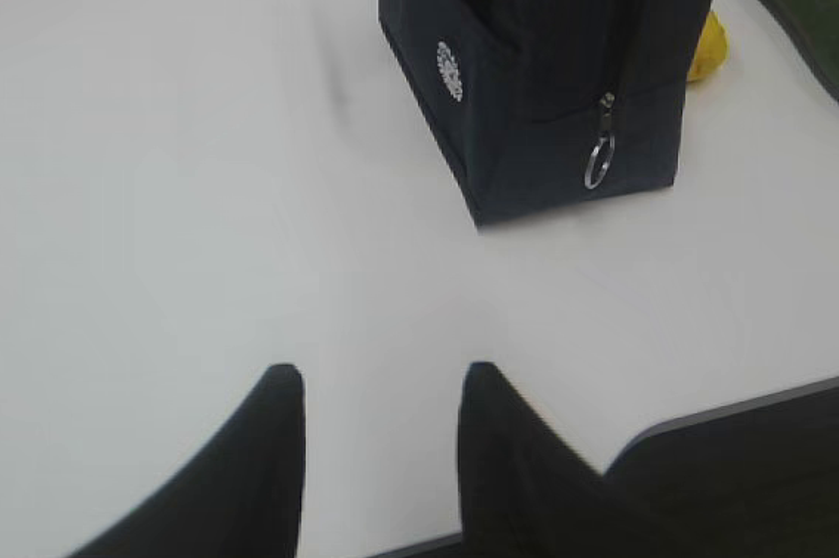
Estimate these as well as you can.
Operator: Do you know how far the fingertips are from the bag at (x=544, y=42)?
[A] 46.1 cm [B] 24.6 cm
Robot: [B]
